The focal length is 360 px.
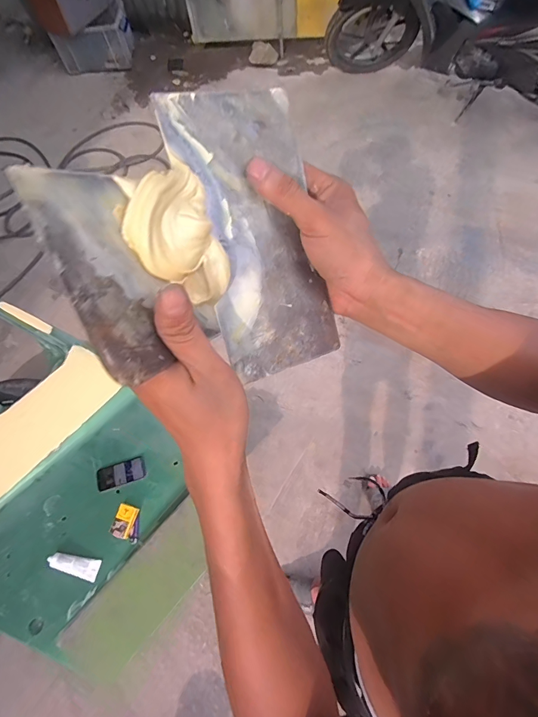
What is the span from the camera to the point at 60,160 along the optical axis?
7.263ft

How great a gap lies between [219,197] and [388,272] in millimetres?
136

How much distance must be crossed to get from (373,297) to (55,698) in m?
1.585

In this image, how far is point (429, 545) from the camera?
0.328 meters

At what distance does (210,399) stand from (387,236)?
1.907 metres

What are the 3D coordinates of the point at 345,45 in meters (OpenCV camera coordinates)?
(0.465, -1.899, 2.209)

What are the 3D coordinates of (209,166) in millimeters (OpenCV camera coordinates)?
(-41, -132, 250)

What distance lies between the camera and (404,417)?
1.455 meters

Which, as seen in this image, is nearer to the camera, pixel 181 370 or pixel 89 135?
pixel 181 370

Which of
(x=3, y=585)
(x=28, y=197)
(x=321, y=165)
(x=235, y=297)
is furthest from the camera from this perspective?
(x=321, y=165)

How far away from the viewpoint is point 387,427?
1.452m

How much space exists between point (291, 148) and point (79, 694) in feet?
5.216

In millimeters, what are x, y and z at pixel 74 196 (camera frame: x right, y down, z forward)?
(-91, -76, 171)

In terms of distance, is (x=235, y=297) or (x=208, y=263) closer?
(x=208, y=263)

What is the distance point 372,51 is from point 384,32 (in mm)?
133

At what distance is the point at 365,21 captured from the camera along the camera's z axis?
2016mm

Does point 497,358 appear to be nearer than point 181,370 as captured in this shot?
No

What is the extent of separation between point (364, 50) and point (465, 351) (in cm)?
271.5

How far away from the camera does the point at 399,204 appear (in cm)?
192.6

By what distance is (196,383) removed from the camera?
209 mm

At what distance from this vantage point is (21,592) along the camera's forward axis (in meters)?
1.017

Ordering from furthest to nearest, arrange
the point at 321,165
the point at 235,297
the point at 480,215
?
the point at 321,165 → the point at 480,215 → the point at 235,297

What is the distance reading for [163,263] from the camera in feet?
0.677
